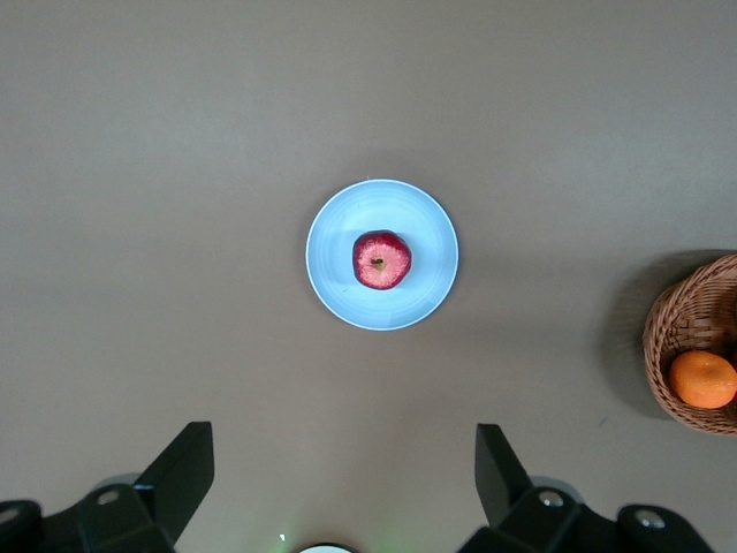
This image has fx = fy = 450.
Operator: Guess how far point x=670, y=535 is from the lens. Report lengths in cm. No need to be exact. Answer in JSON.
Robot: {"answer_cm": 9}
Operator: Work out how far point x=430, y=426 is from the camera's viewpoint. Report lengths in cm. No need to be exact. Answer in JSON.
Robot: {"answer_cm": 66}
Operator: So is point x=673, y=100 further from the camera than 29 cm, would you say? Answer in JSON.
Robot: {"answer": true}
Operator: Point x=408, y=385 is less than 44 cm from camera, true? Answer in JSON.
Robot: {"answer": false}
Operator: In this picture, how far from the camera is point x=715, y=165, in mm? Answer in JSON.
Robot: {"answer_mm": 575}
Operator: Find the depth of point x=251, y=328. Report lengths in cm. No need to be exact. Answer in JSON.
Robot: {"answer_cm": 63}
